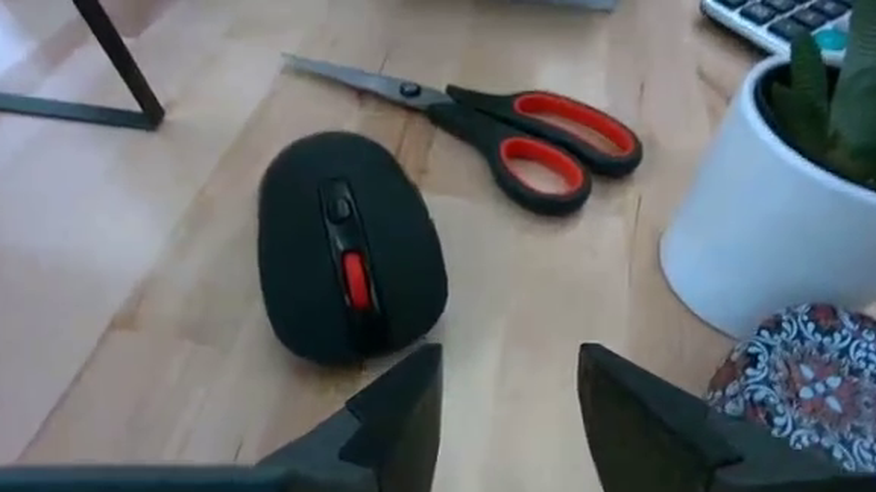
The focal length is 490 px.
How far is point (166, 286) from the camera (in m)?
0.185
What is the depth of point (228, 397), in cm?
16.1
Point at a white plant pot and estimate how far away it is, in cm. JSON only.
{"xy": [803, 213], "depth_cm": 13.6}
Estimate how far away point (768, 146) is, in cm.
13.7
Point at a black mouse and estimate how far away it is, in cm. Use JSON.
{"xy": [348, 242], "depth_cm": 15.8}
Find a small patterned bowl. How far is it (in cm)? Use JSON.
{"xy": [834, 378], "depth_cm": 13.0}
